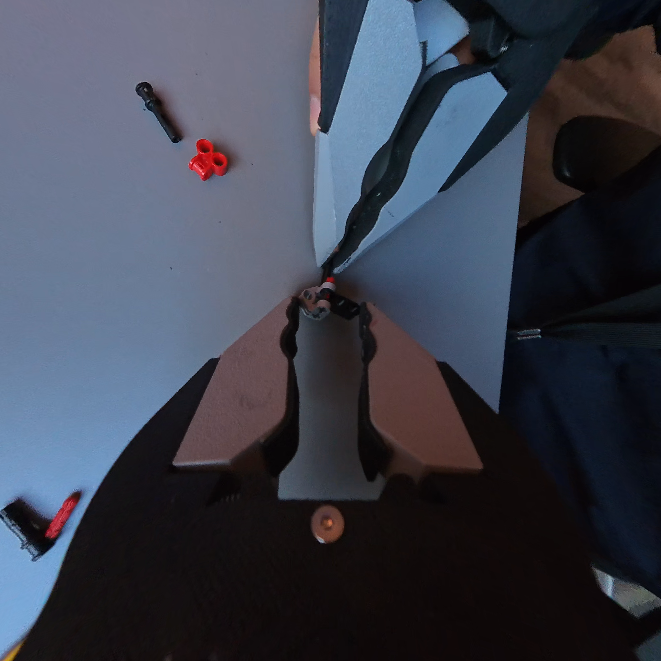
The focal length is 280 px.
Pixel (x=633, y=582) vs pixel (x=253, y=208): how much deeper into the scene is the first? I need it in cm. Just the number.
4.2
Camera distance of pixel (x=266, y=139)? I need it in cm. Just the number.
15.1
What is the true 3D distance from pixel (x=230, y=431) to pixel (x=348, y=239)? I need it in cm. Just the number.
11.2
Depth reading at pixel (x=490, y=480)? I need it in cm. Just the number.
6.0
